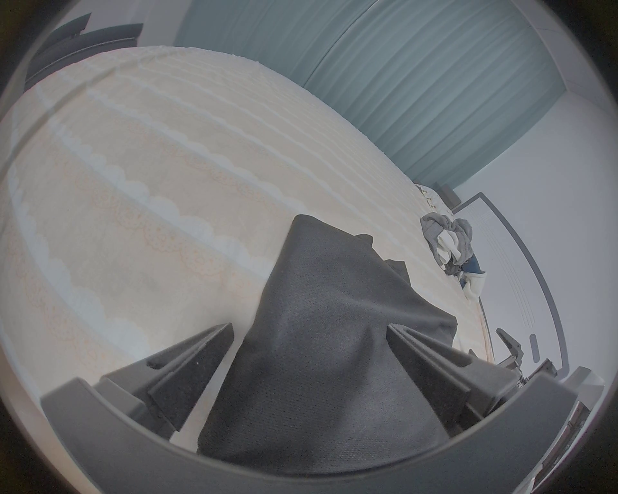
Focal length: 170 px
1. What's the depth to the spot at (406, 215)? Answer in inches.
17.0 in
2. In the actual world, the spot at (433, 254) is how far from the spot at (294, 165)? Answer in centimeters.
47.0 cm
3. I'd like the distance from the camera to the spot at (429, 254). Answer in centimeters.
39.5 cm
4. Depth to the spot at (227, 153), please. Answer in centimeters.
14.8 cm
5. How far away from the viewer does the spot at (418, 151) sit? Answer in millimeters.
1203 mm
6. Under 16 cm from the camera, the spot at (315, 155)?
No
